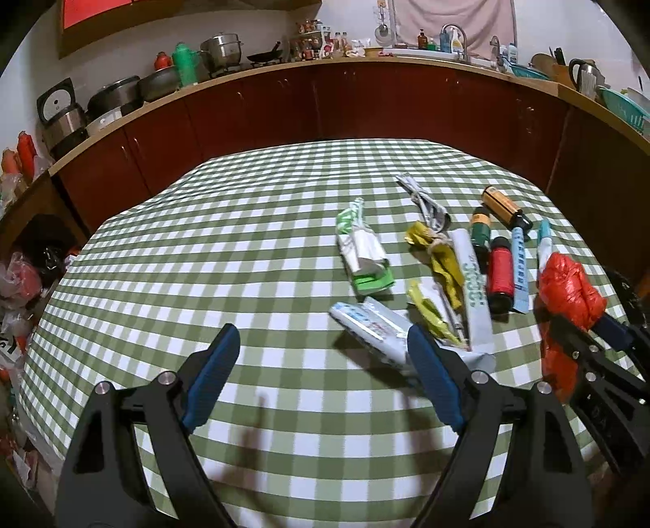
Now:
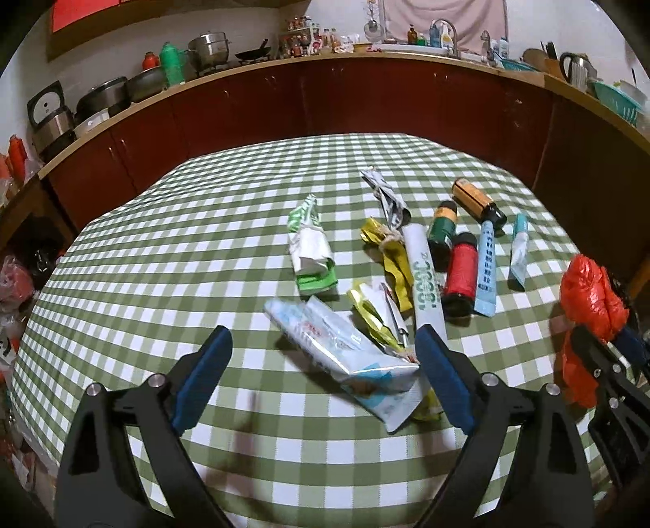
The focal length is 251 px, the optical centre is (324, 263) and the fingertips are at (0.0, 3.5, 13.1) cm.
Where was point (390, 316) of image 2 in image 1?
[446, 313]
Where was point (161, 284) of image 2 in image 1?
[200, 284]
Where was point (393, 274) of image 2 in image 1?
[443, 274]
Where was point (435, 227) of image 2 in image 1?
[474, 231]
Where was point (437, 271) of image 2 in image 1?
[481, 273]
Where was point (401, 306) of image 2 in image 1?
[453, 304]
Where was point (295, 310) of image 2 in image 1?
[357, 310]
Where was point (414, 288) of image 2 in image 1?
[465, 287]
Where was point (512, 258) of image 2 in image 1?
[539, 261]
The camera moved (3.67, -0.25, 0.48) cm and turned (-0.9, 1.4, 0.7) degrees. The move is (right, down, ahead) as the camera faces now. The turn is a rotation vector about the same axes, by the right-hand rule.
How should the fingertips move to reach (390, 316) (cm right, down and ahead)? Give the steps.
Match in image 1: (446, 313)
Lens distortion: too large to triangulate
Estimated depth ≈ 14.4 cm
Right of the camera ≈ 3.9 cm
Down from the camera ≈ 3.2 cm
From the fingertips = (right, down, depth) − fingertips = (3.9, 3.2, 14.4) − (0.0, 3.5, 13.1) = (3.9, -0.3, 1.3) cm
Between the fingers? maybe
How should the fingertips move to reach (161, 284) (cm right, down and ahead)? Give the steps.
Match in image 1: (200, 284)
Lens distortion: too large to triangulate
Estimated depth ≈ 20.6 cm
Right of the camera ≈ -15.8 cm
Down from the camera ≈ 2.1 cm
From the fingertips = (right, down, depth) − fingertips = (-15.8, 2.1, 20.6) − (0.0, 3.5, 13.1) = (-15.8, -1.4, 7.5) cm
Between the fingers? no
